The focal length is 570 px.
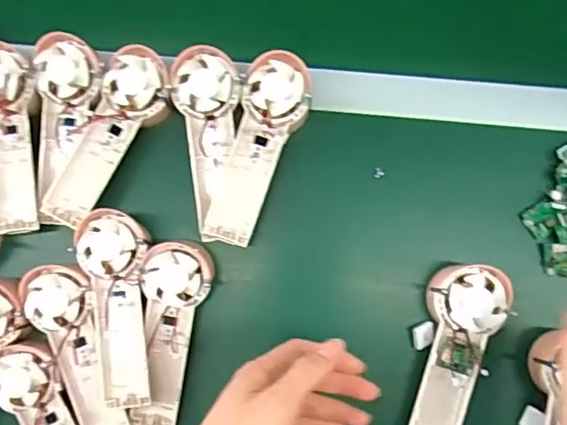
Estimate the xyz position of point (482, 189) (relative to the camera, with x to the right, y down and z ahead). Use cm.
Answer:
(18.8, -2.1, 54.4)

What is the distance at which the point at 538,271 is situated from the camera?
54.3 centimetres

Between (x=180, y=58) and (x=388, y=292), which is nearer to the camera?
(x=180, y=58)

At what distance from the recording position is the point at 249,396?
1.099ft

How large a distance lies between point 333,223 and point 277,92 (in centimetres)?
14.8

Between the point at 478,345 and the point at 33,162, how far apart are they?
442 mm

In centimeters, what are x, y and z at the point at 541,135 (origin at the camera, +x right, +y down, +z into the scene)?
(24.2, -7.3, 54.2)

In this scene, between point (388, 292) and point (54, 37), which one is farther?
point (388, 292)

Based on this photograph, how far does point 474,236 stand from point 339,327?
15.9cm

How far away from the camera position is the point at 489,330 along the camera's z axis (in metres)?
0.505

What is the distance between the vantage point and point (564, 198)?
52.8cm

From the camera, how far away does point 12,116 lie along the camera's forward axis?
0.534 m

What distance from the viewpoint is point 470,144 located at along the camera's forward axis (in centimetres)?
54.3

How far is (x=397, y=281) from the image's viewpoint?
1.854 ft

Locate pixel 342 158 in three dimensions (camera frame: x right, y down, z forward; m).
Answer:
(0.058, -0.054, 0.564)

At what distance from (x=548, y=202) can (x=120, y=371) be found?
42.2 centimetres

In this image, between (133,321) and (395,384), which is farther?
(395,384)

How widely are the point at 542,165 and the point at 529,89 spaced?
0.240 ft

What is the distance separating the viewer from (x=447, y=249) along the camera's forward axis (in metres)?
0.555

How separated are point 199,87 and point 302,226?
6.83 inches

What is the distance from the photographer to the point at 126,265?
1.666 ft
